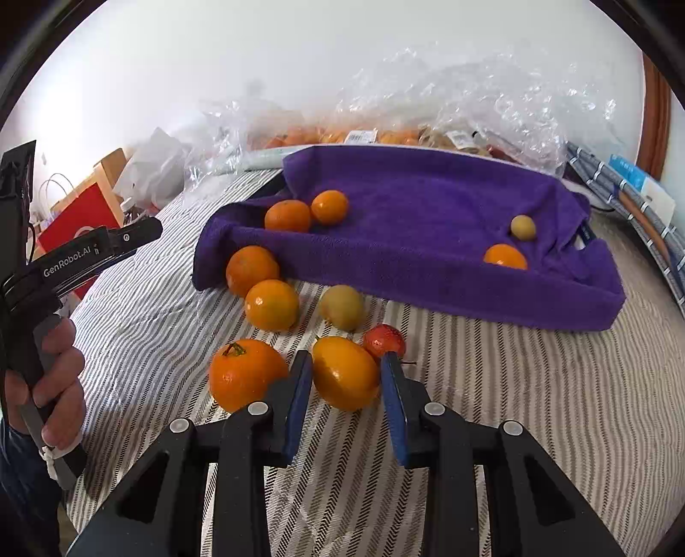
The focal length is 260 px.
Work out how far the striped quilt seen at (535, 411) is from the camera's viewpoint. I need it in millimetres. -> 107
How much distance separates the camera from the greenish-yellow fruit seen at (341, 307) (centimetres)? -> 15.0
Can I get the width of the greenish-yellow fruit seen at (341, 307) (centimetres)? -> 3.0
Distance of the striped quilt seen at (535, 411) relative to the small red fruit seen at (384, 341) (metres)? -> 0.098
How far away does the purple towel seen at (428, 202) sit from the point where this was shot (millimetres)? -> 248
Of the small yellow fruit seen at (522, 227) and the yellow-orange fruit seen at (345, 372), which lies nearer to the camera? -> yellow-orange fruit
